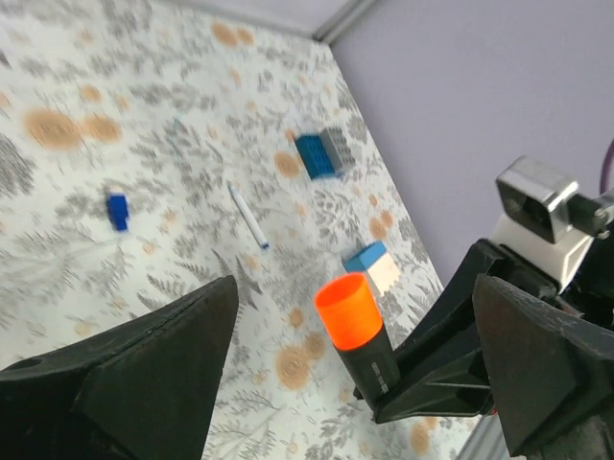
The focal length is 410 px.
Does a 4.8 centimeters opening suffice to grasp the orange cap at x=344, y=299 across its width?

Yes

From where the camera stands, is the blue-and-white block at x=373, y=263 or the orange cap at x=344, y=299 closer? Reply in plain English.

Between the orange cap at x=344, y=299 and the blue-and-white block at x=373, y=263, the nearer to the camera turns out to be the orange cap.

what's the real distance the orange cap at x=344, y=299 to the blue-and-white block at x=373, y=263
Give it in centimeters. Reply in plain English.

A straight line from the orange cap at x=344, y=299 to the blue-and-white block at x=373, y=263 would be 38 centimeters long.

